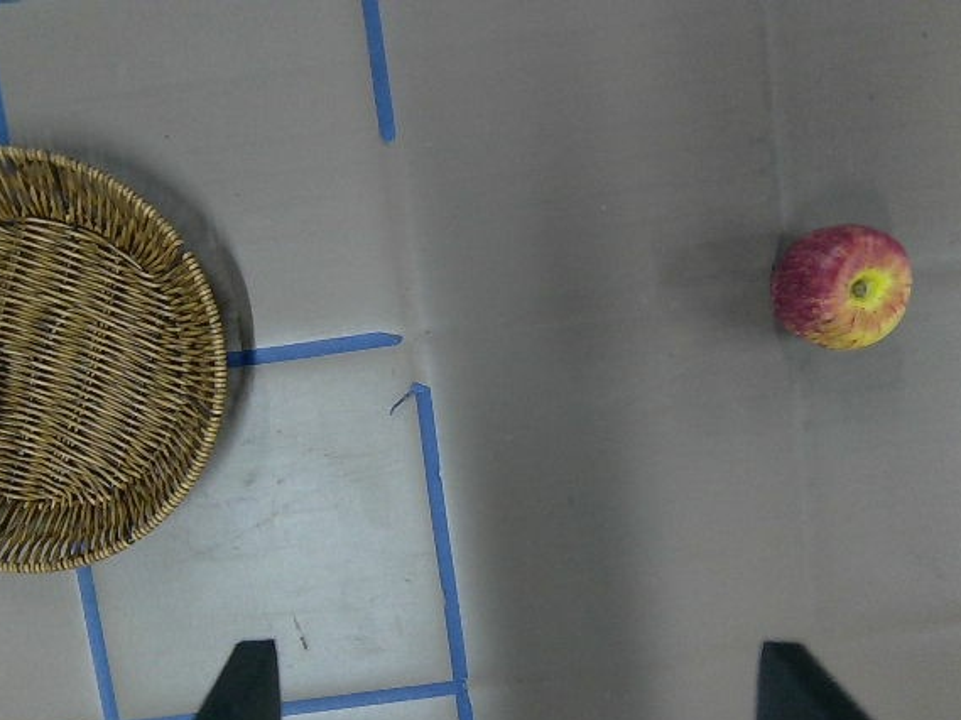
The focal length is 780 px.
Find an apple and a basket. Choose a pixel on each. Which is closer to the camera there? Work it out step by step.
Apple: at (843, 279), depth ~ 43.5 cm
Basket: at (36, 269), depth ~ 48.3 cm
Depths: 43.5 < 48.3
Closer to the camera: apple
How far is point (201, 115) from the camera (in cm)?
48.0
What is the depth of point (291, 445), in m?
0.502
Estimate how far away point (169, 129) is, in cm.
48.1
